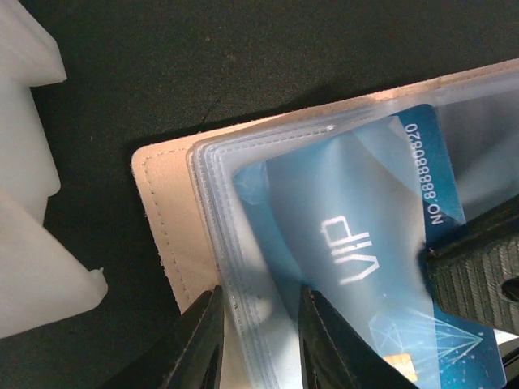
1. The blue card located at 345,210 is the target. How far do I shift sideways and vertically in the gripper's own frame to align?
In the end effector's frame, pointing the fingers straight at the blue card located at 345,210 calls for a shift of 2.4 cm right and 2.8 cm up.
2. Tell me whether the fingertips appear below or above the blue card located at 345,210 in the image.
The fingertips appear below the blue card located at 345,210 in the image.
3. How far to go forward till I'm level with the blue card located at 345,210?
The fingertips would come level with the blue card located at 345,210 after a forward move of 1.0 cm.
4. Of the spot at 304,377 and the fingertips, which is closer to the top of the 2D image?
The fingertips are closer to the top edge than the spot at 304,377.
